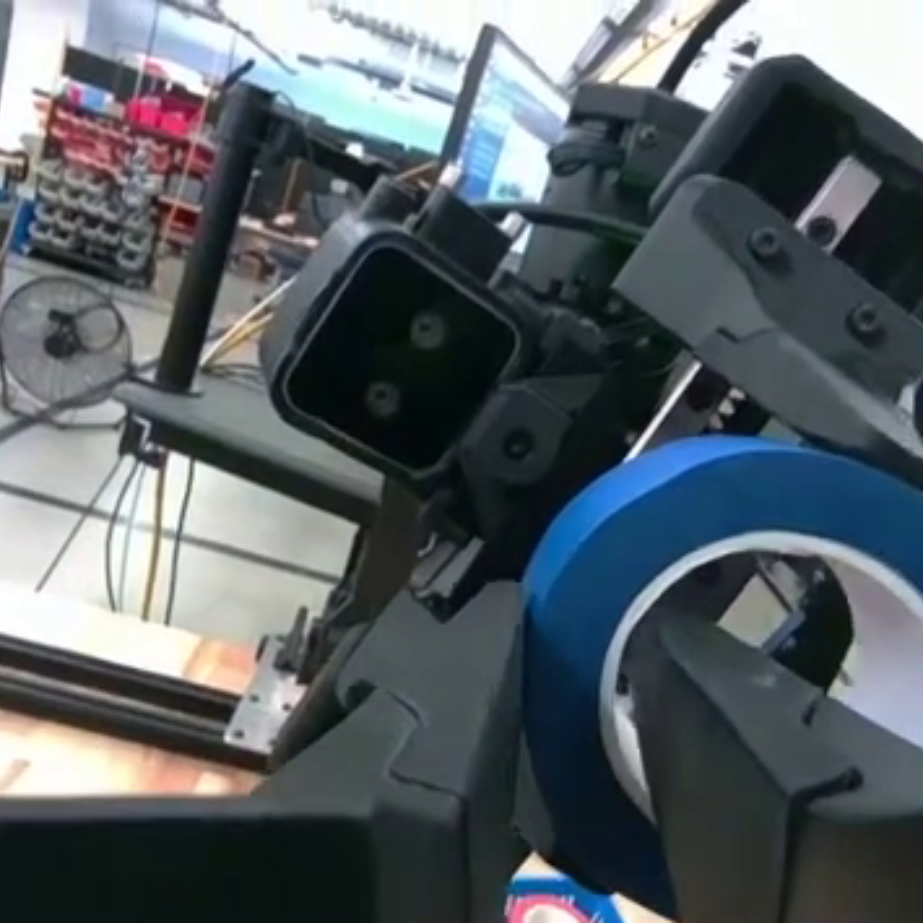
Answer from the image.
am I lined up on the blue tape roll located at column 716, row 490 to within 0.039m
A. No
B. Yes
B
